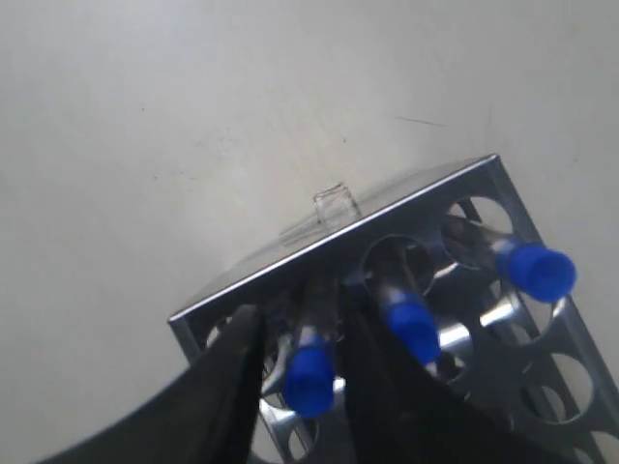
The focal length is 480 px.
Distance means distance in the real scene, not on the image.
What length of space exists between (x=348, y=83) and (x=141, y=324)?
15.0 centimetres

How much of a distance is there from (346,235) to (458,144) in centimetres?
11.2

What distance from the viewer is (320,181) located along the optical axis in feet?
0.74

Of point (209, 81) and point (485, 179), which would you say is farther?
point (209, 81)

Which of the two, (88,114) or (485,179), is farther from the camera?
(88,114)

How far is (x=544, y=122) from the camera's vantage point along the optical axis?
0.746 ft

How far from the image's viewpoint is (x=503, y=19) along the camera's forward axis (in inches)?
8.95

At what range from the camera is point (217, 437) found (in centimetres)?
6.4

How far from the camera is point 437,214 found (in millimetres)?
141

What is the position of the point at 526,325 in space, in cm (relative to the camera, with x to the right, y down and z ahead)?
(6.5, 3.4, 14.3)

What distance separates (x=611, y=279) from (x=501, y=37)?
0.13m

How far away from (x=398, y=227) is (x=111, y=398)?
0.17 meters

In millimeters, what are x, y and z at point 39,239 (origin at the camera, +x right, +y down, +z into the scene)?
(-126, 13, 225)

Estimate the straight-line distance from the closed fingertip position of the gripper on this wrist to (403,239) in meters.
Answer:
0.04

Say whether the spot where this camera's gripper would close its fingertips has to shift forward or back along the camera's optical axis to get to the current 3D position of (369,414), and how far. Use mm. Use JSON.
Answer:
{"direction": "back", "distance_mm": 29}

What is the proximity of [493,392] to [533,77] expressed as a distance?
0.15 m

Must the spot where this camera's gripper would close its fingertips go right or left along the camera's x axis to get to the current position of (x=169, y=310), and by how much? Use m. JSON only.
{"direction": "left", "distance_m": 0.064}

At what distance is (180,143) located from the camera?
0.740ft

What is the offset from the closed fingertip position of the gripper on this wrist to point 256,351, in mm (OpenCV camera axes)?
(-11, -2, -17)

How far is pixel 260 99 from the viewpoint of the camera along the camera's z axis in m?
0.23

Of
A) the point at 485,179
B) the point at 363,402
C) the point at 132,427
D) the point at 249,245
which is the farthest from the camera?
the point at 249,245

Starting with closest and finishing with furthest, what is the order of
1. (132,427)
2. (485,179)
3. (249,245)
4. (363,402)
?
(132,427)
(363,402)
(485,179)
(249,245)

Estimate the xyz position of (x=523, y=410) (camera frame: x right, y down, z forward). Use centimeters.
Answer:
(6.4, 5.9, 14.2)

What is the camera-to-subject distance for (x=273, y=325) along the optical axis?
13.9 cm

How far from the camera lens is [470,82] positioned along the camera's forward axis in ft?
0.74

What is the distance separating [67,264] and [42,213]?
0.088 ft

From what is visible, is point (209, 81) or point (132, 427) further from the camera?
point (209, 81)
